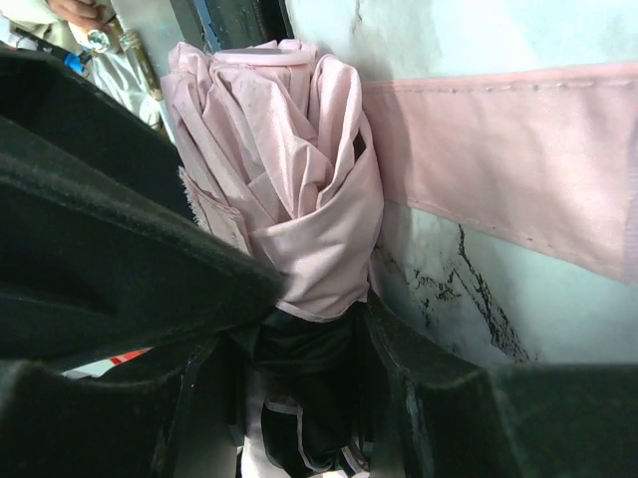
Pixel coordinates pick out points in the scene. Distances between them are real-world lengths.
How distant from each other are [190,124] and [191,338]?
0.052m

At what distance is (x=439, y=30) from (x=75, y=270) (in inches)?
3.09

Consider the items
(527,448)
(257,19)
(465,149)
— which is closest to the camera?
(527,448)

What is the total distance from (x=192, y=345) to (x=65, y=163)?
0.044 metres

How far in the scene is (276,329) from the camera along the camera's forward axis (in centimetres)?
10.4

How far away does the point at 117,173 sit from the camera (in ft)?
0.445

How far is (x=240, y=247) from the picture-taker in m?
0.102

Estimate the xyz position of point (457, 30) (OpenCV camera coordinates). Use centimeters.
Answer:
(2.2, -3.4, 6.3)

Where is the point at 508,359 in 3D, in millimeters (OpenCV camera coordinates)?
(43, 27, 89)

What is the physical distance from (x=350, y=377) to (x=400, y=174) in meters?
0.063

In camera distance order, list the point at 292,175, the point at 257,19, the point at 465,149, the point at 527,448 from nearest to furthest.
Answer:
the point at 527,448, the point at 465,149, the point at 292,175, the point at 257,19

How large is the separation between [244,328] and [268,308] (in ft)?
0.033

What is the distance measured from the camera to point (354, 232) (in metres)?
0.104

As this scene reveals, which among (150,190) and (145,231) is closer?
(145,231)

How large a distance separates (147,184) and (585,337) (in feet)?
0.445

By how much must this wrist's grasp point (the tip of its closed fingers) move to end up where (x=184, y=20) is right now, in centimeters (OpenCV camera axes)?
(-6.8, -14.0, 6.2)

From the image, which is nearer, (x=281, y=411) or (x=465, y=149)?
(x=465, y=149)

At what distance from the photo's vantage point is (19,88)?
11.9cm

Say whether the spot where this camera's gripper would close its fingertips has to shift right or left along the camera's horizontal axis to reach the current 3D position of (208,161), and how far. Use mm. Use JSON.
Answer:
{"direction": "left", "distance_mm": 23}

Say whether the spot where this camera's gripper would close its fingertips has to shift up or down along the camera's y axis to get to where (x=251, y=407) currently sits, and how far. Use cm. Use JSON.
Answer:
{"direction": "down", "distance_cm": 2.8}

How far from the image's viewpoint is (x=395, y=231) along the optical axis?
110 millimetres

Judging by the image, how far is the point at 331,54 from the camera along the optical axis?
99mm

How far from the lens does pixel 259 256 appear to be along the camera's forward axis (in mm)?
105

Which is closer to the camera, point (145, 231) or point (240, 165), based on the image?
point (145, 231)

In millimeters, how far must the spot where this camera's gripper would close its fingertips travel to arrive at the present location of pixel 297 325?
43

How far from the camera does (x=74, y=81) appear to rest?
0.124m

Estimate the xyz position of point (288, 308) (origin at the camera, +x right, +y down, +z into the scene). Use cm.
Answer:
(-0.9, 1.8, 10.3)
